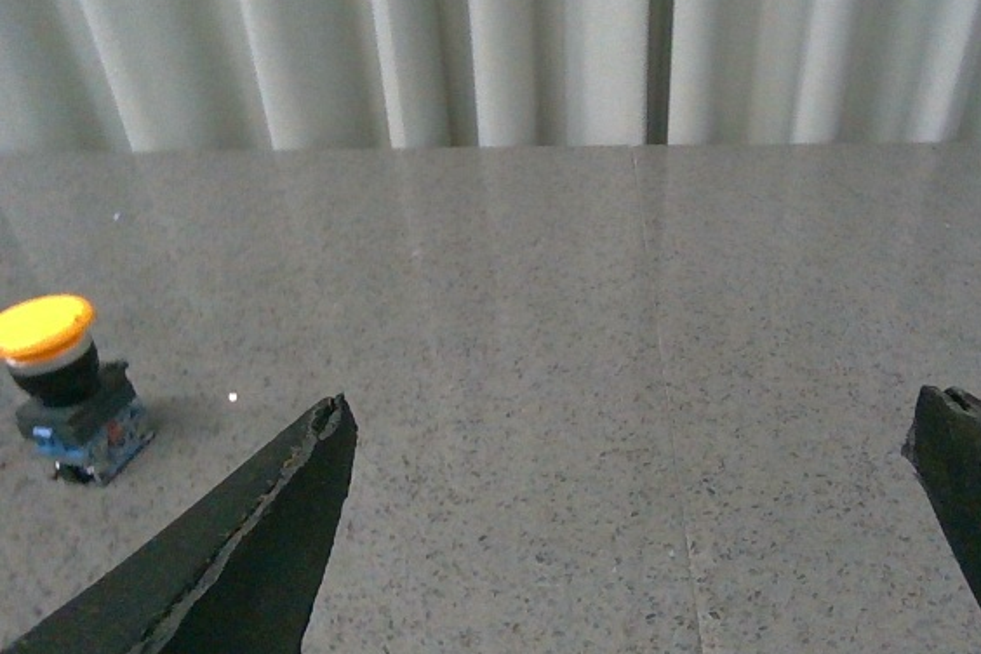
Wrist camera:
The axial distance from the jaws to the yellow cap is 0.137 m.
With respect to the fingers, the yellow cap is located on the left.
